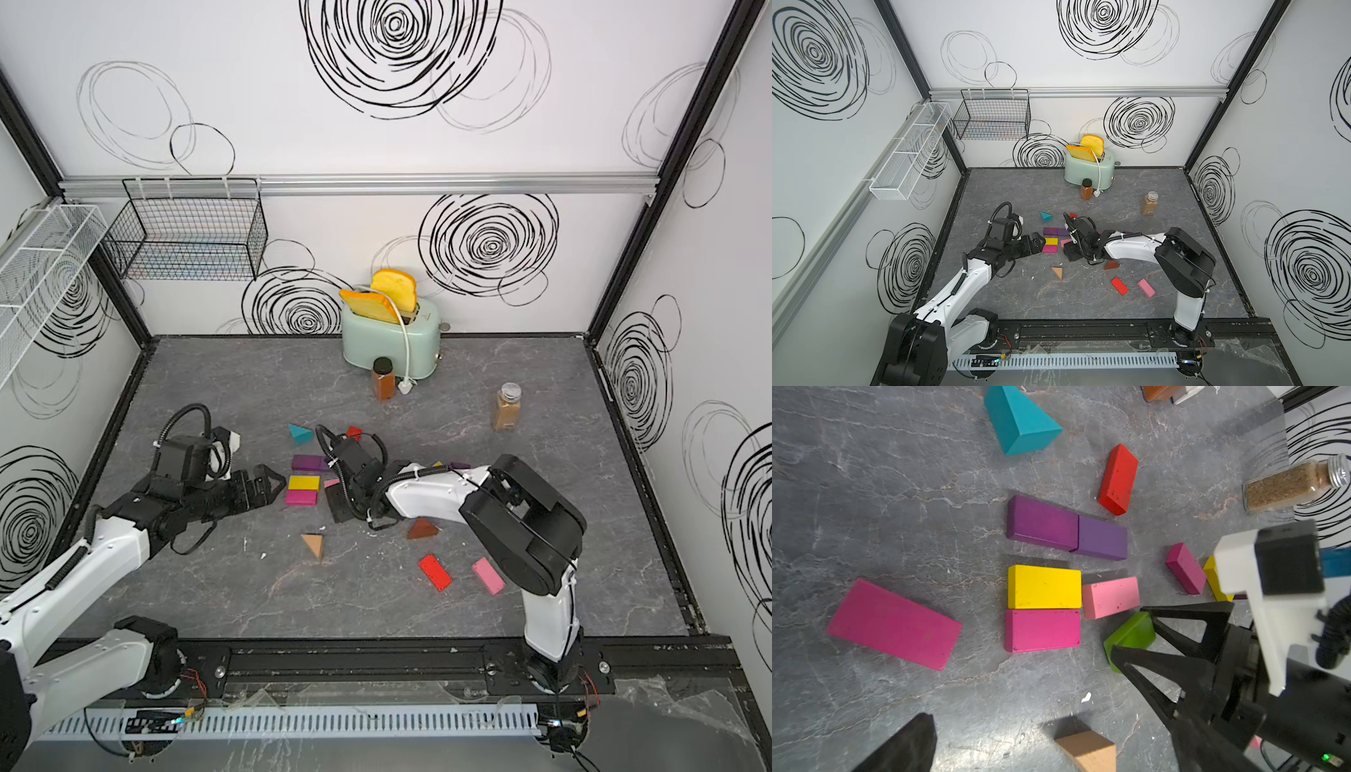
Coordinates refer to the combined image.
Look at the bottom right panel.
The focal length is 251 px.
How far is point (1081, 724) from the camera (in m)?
0.22
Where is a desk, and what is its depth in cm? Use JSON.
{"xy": [812, 471], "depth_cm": 13.6}
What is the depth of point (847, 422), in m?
0.15
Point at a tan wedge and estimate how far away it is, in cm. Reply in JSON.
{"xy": [1093, 759], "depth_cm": 18.5}
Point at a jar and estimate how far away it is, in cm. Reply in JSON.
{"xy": [1286, 485], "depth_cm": 38.6}
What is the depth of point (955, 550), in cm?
17.3
